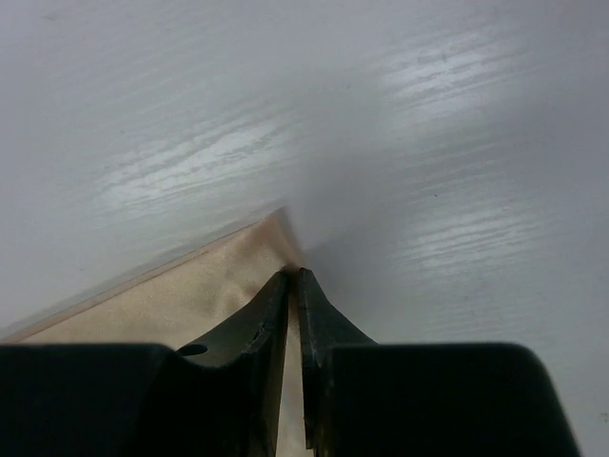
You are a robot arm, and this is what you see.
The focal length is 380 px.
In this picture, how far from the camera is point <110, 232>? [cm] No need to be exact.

About 16 cm

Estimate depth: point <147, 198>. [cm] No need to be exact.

About 15 cm

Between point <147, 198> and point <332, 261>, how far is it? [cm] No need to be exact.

About 8 cm

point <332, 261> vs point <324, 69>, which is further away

Point <332, 261>

